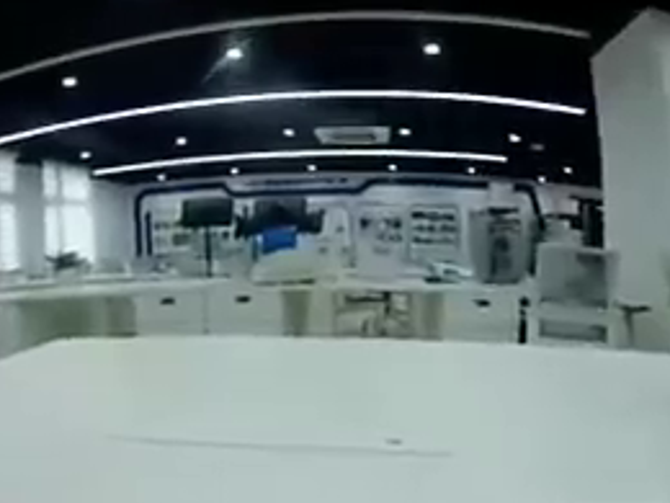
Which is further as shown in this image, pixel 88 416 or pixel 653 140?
pixel 653 140

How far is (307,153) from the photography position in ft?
18.385

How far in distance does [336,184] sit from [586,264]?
3.200 meters

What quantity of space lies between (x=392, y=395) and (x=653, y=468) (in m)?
0.309

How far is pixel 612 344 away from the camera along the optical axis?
2.614m

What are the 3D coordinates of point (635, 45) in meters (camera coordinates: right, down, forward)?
(2.012, -1.505, 3.071)

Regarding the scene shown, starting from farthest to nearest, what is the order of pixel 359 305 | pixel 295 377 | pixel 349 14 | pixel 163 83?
pixel 163 83, pixel 349 14, pixel 359 305, pixel 295 377

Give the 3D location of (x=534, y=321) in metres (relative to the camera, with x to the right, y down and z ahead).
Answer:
(1.035, 0.304, 2.675)

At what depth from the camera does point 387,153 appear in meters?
5.650

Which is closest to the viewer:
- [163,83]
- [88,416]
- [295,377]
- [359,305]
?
[88,416]

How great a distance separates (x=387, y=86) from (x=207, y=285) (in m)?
3.237

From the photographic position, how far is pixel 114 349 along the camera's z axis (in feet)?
3.031

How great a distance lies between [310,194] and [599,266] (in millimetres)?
3353

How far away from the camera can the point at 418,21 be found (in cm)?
402.4

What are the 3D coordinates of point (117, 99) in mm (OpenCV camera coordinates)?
(-2080, -1647, 5084)

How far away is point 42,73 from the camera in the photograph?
4.295 m

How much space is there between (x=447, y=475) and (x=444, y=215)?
5359mm

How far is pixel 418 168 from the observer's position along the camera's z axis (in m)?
5.668

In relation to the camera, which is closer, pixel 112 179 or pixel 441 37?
pixel 441 37

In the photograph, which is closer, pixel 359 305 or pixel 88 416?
pixel 88 416

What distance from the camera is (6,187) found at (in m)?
5.246

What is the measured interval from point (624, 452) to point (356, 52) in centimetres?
454.6

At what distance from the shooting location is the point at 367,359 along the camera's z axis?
0.817m
